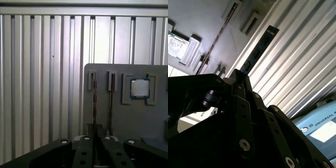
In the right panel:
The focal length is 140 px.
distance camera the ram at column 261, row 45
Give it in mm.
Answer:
135 millimetres
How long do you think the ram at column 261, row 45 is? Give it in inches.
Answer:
2.2 inches
